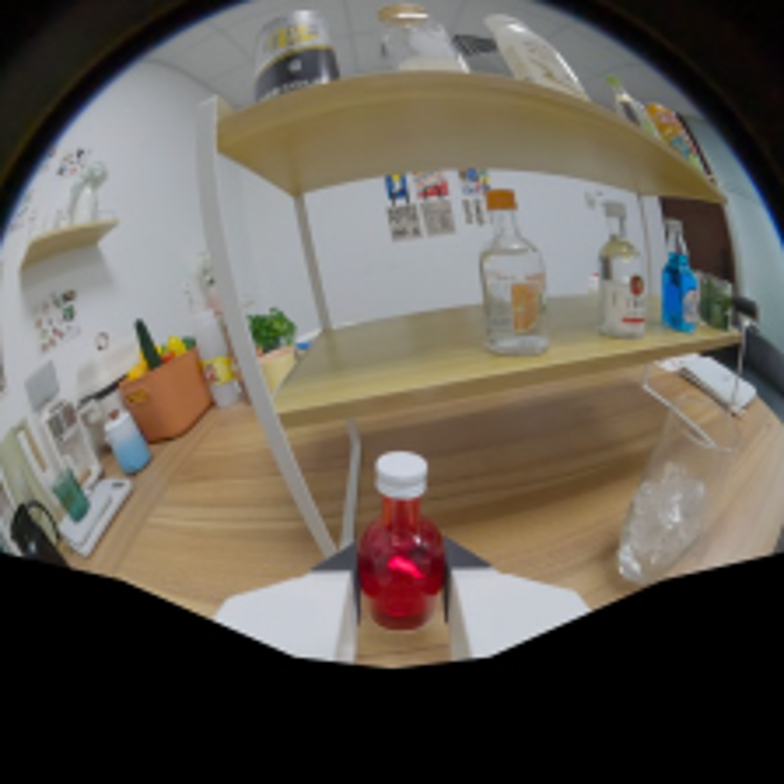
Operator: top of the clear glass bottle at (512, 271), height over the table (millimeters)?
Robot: About 248 millimetres.
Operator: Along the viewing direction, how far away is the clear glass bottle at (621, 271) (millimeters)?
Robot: About 143 millimetres.
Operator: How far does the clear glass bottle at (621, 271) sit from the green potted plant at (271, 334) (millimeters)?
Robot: About 1328 millimetres.
